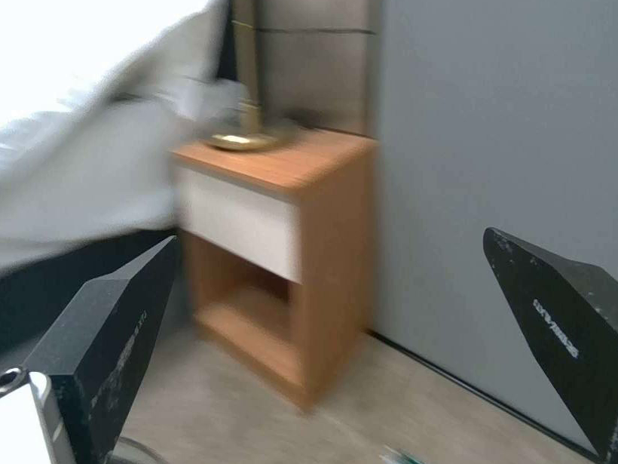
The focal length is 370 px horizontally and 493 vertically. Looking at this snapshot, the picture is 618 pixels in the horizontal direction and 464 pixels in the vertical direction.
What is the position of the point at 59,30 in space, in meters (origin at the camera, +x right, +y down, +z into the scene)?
(-0.323, -0.196, 0.463)

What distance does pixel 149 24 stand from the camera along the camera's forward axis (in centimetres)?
50.3

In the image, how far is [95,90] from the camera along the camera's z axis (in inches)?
20.80

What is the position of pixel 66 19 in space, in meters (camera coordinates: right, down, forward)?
(-0.315, -0.207, 0.465)

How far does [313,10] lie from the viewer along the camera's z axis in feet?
2.05

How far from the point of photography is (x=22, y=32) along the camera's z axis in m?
0.45

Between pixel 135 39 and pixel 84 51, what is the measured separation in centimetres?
6.5

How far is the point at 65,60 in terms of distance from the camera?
47.2 cm

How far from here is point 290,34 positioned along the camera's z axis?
2.201 ft

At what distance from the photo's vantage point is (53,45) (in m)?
0.46

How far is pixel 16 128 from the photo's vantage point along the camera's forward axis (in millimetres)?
500

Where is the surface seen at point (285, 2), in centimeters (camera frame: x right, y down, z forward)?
(-4.2, -29.7, 63.1)

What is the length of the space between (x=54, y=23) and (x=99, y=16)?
5.3cm

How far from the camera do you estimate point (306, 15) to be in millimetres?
639
